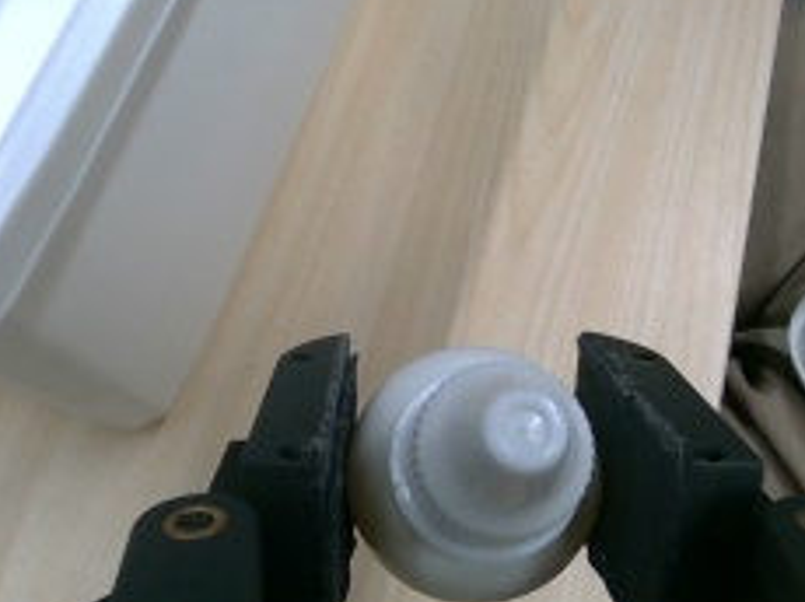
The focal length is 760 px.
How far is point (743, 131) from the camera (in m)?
0.251
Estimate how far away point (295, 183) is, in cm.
24.8
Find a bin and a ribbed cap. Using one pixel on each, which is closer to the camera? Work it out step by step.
Bin: pixel (8, 190), depth ~ 10.6 cm
Ribbed cap: pixel (474, 467), depth ~ 8.0 cm
Comparison: 8.0 < 10.6
Closer to the camera: ribbed cap
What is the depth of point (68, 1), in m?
0.266
